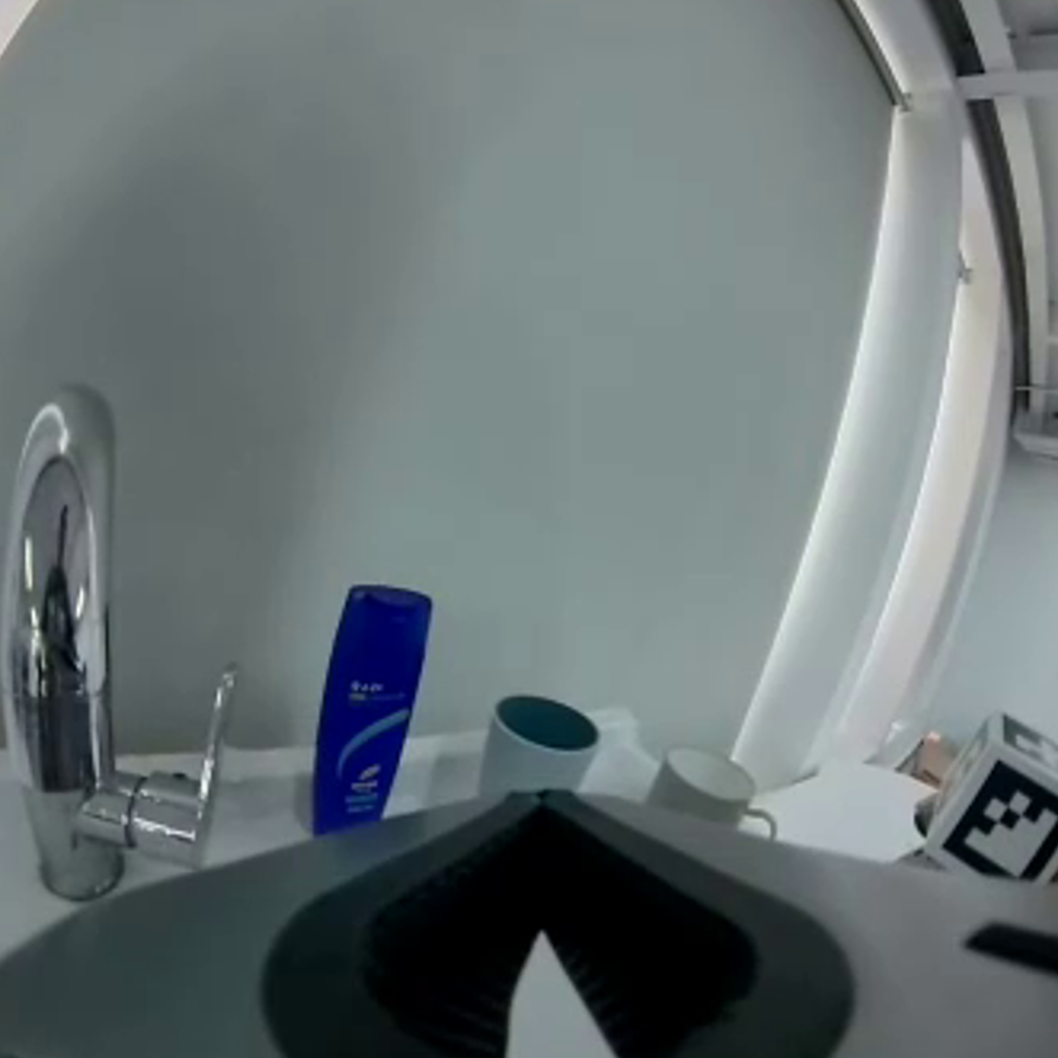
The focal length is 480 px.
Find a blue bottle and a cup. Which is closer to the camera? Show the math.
Blue bottle: pixel (378, 653), depth ~ 25.1 cm
Cup: pixel (704, 784), depth ~ 36.5 cm
Compare the depths: 25.1 < 36.5
Closer: blue bottle
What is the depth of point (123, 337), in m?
0.27
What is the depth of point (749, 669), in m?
1.05
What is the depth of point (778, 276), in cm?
70.1
